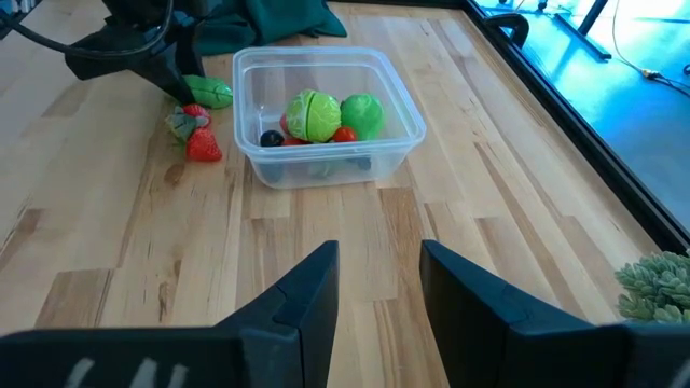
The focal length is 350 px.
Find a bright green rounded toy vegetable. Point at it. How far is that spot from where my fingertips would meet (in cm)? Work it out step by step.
Where the fingertips would meet: pixel (385, 254), depth ~ 10.9 cm
Bright green rounded toy vegetable: pixel (362, 116), depth ~ 36.0 cm
Ahead = object depth - fingertip depth = 36.0 - 10.9 = 25.1 cm
Right of the fingertips ~ 0.1 cm
Down from the fingertips ~ -9.9 cm
Distance = sqrt(ahead**2 + right**2 + down**2) = sqrt(25.1**2 + 0.1**2 + (-9.9)**2) = 27.0 cm
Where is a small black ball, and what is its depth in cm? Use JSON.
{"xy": [272, 138], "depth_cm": 35.1}
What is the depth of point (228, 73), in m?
0.460
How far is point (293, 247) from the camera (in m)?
0.298
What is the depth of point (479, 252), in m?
0.316
